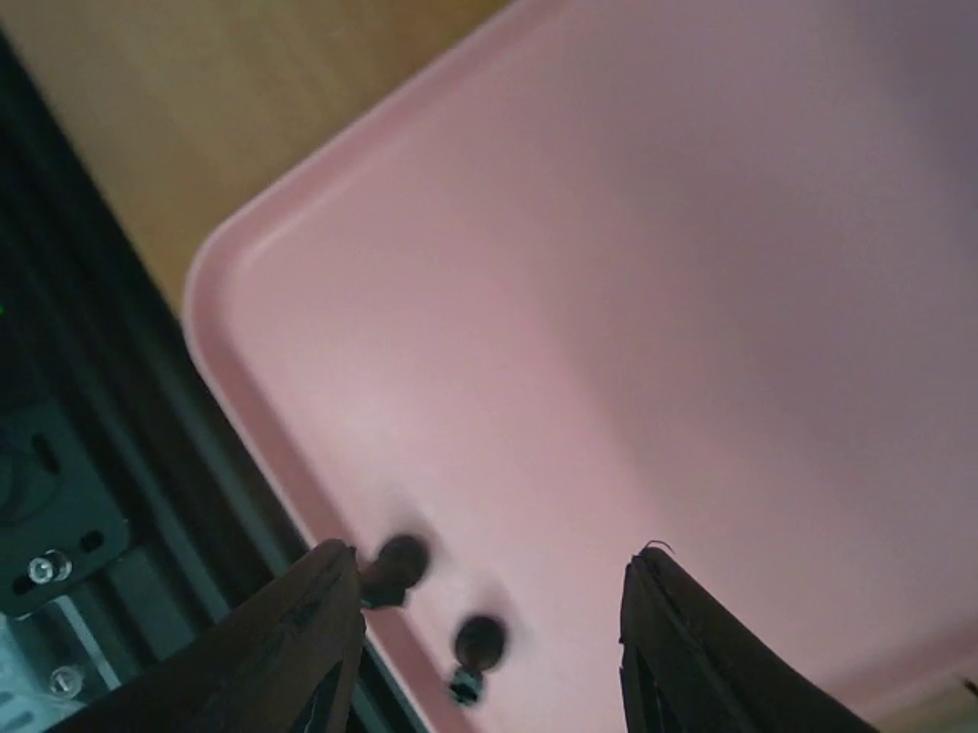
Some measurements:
> How does the arm need to move the fingertips, in the gripper frame, to reach the pink tray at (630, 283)? Use a full sentence.
The fingertips need to go 1.5 inches to the right, 0.7 inches up and 3.9 inches forward.
